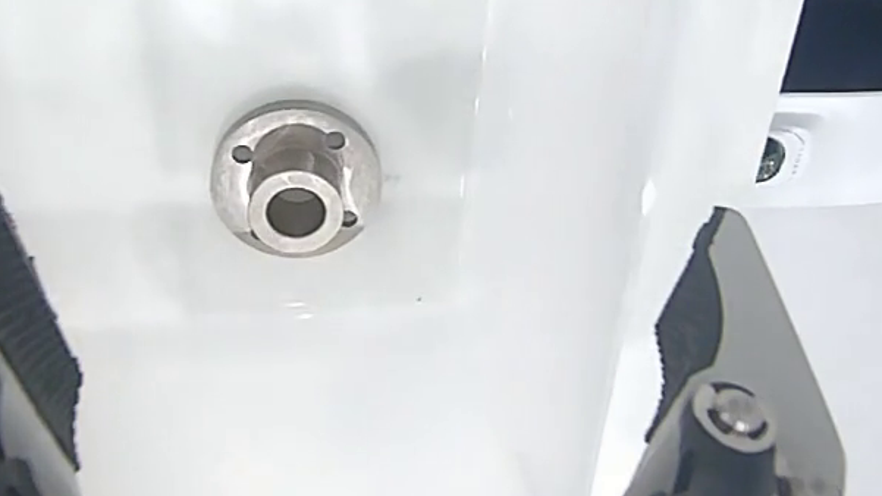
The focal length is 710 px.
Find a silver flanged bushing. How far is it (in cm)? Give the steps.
Position in the image: (298, 172)
Edges: (212, 179), (379, 179)
Apparent span = 379 - 212 = 167 px
Real span ≈ 5.4 cm
Depth = focal length × real span / apparent span = 710 × 5.4 / 167 = 23.0 cm
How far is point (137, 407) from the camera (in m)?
0.263
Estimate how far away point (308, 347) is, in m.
0.269
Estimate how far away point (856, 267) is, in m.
1.118
